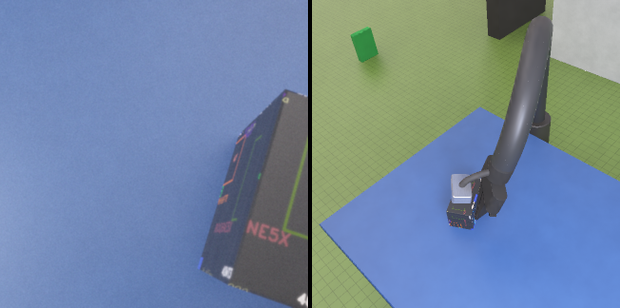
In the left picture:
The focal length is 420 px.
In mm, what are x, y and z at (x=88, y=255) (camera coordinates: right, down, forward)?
(-29, 45, 183)

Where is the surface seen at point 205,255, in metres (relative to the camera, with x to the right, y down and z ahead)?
(0.021, 0.042, 0.176)

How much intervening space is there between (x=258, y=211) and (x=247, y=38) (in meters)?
0.11

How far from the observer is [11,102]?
19.5 cm

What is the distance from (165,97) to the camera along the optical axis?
19.8cm

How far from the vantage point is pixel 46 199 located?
18.7 centimetres

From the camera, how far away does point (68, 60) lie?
0.656 feet

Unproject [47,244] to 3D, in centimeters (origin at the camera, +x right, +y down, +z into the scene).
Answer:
(-4.7, 4.0, 18.3)

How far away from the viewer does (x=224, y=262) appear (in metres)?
0.14

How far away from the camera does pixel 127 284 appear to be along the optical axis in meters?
0.18

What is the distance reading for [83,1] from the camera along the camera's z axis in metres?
0.21

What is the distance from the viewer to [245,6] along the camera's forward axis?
0.21 m

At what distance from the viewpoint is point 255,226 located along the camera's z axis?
0.410 ft
